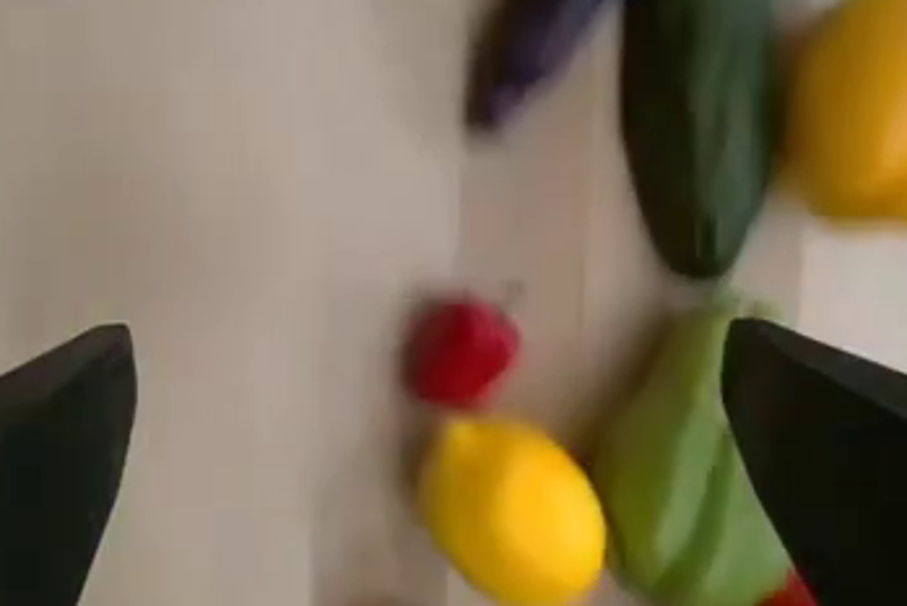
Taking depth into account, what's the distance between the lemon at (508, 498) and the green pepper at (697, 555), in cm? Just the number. 6
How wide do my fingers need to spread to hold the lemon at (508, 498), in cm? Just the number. 6
